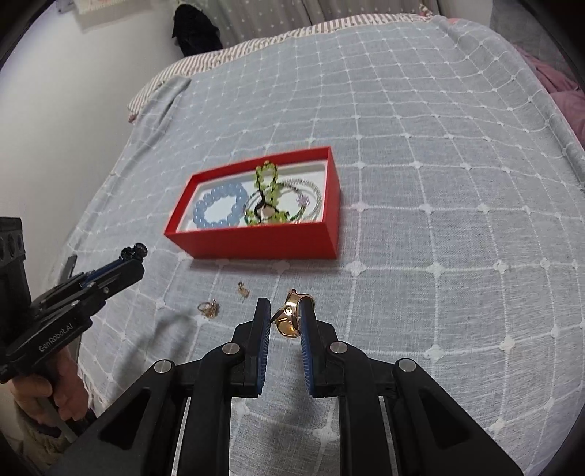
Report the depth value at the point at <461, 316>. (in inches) 5.2
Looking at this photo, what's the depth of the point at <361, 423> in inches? 1.7
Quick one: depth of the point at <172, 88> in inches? 27.9
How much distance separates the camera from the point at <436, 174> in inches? 8.3
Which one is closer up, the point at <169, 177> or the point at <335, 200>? point at <335, 200>
